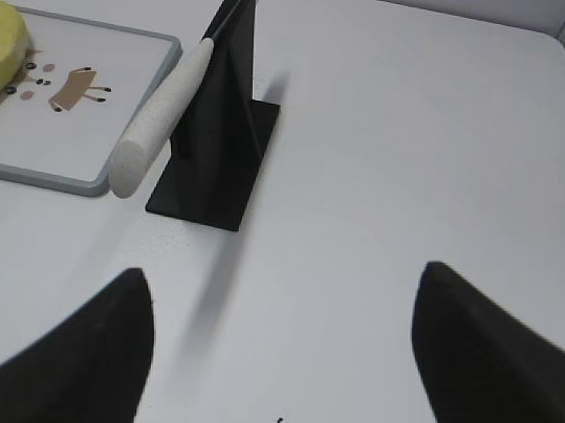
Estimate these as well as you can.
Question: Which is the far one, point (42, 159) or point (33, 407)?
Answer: Point (42, 159).

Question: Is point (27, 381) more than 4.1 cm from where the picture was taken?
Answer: Yes.

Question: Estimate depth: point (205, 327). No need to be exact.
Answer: 36 cm.

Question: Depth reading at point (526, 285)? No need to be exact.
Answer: 40 cm.

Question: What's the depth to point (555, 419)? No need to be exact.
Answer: 7 cm.

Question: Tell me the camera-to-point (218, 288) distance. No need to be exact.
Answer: 38 cm.

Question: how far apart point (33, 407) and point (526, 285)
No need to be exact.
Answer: 40 cm.

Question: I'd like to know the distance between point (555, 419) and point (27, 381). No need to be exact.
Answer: 7 cm.

